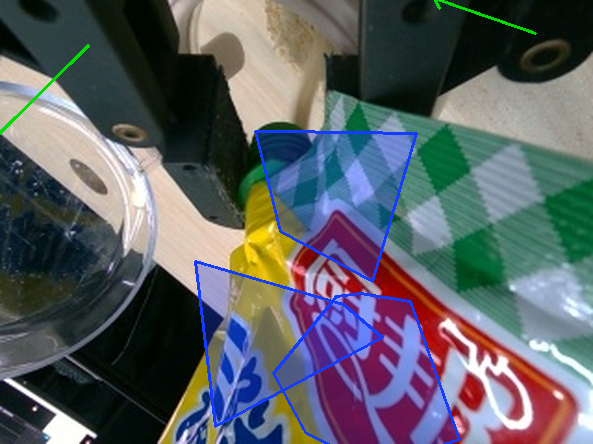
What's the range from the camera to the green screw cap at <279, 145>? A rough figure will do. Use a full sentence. The z-distance from the camera to the green screw cap at <279, 145> is 10cm.
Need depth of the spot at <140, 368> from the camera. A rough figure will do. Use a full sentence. Measured from the camera, the spot at <140, 368> is 180cm away.
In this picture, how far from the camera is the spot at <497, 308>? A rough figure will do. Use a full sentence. As far as I can tell, the spot at <497, 308> is 4cm from the camera.
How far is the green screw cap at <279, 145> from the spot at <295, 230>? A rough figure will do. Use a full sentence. In the real scene, the green screw cap at <279, 145> and the spot at <295, 230> are separated by 3cm, point to point.
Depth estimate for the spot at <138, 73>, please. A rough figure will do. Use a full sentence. The distance from the camera to the spot at <138, 73> is 6cm.
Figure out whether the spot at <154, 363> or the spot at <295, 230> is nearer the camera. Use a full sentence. Depth-wise, of the spot at <295, 230> and the spot at <154, 363>, the nearer is the spot at <295, 230>.
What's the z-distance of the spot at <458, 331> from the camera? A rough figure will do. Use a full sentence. From where the picture was taken, the spot at <458, 331> is about 5cm away.
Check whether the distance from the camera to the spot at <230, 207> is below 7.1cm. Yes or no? no
